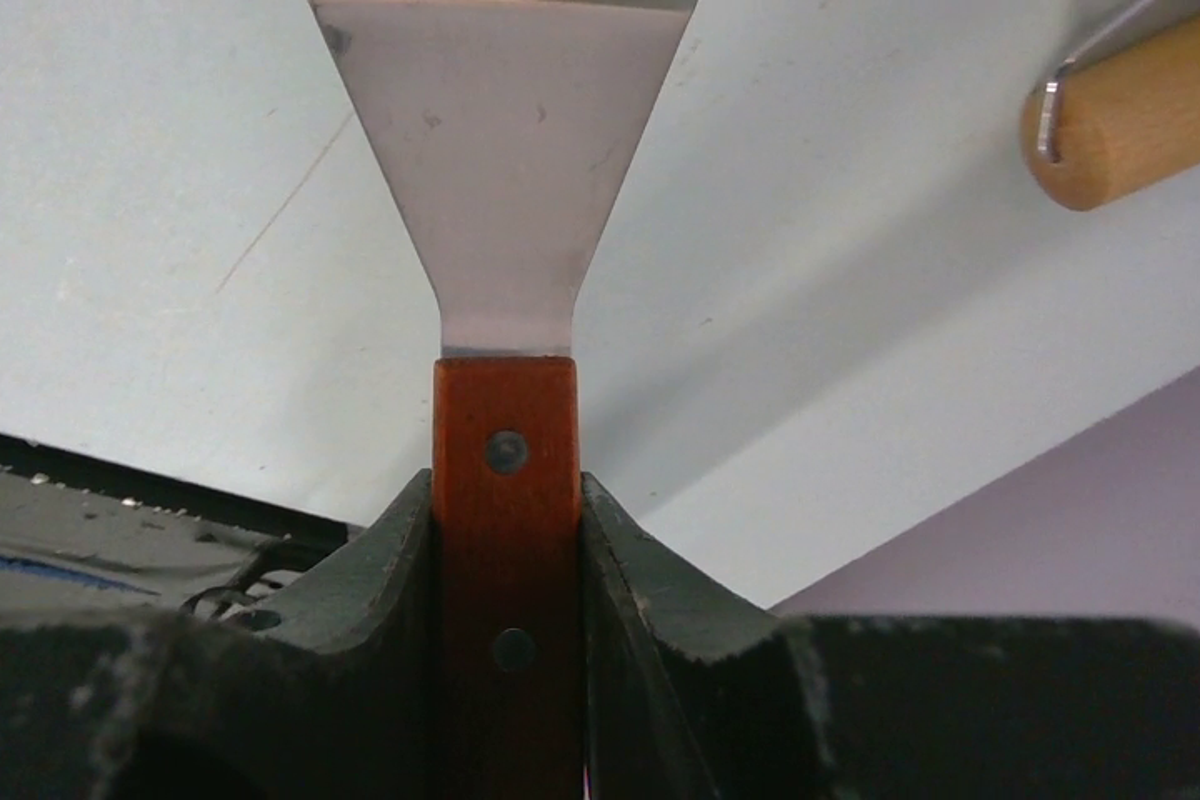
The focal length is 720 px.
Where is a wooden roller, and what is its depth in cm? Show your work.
Position in the image: (1135, 104)
Endpoints: (1105, 60), (1161, 179)
Span in the image = sqrt((1161 - 1105)**2 + (179 - 60)**2) = 132 px
Real span ~ 3.8 cm
Distance from the camera = focal length * real span / span in the image = 720 * 3.8 / 132 = 20.7 cm
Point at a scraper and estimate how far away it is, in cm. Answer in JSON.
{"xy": [502, 87], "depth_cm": 9.8}
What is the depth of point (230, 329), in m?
0.232
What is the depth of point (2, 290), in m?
0.205
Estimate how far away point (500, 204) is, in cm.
10.9
